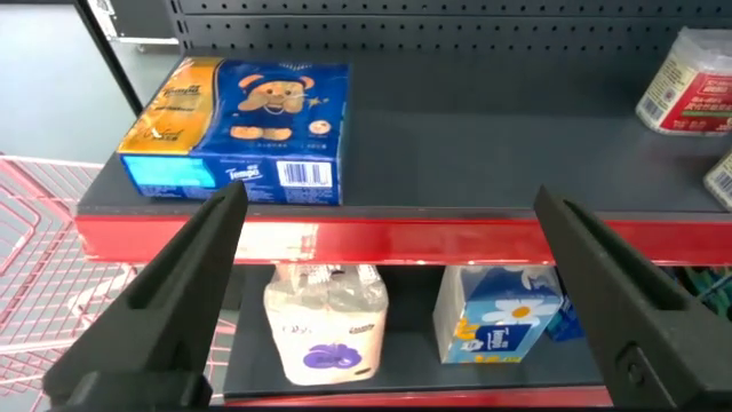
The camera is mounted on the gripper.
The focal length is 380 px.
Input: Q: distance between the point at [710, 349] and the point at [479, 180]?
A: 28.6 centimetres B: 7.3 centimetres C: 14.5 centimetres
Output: A
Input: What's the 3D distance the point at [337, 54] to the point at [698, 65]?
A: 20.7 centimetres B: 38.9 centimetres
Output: B
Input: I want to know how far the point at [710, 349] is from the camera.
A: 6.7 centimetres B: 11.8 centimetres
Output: A
